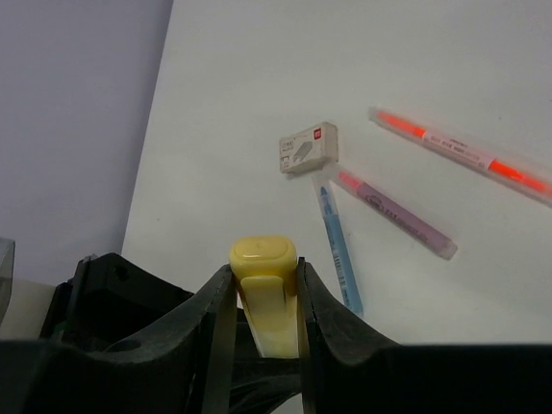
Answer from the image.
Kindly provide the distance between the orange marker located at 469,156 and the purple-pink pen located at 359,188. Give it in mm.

approximately 78 mm

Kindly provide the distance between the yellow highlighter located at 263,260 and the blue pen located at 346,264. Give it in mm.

approximately 165 mm

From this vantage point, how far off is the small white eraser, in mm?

approximately 310 mm

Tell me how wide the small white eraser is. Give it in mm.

approximately 33 mm

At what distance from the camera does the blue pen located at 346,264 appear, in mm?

approximately 281 mm

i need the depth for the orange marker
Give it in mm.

approximately 224 mm

